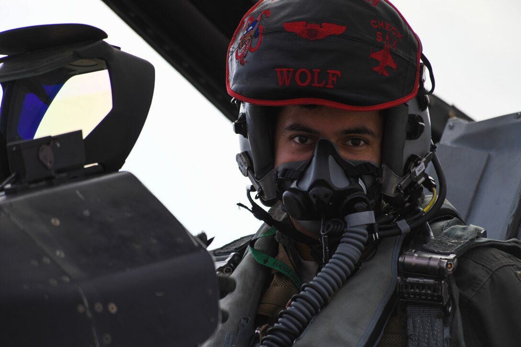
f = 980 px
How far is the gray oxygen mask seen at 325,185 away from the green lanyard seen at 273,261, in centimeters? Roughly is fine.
17 cm
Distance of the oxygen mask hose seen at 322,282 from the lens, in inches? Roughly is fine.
44 in
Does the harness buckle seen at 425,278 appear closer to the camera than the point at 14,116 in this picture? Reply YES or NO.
NO
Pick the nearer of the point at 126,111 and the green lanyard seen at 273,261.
the point at 126,111
